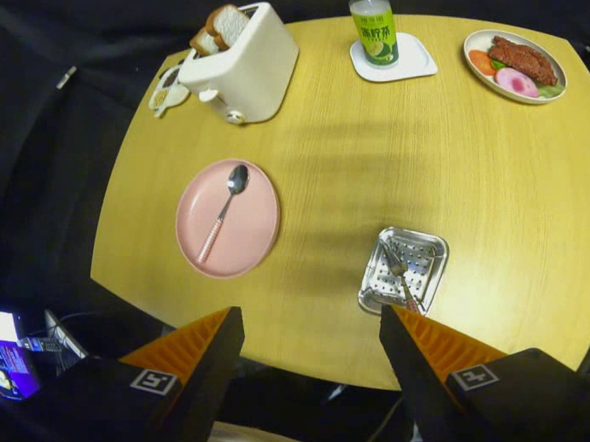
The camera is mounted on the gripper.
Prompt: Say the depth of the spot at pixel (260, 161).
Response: 45.8 cm

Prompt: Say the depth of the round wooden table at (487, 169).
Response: 30.6 cm

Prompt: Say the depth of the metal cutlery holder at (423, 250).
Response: 31.3 cm

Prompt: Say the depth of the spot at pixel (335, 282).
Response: 36.5 cm

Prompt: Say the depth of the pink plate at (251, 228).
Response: 43.1 cm

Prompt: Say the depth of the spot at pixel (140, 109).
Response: 68.2 cm

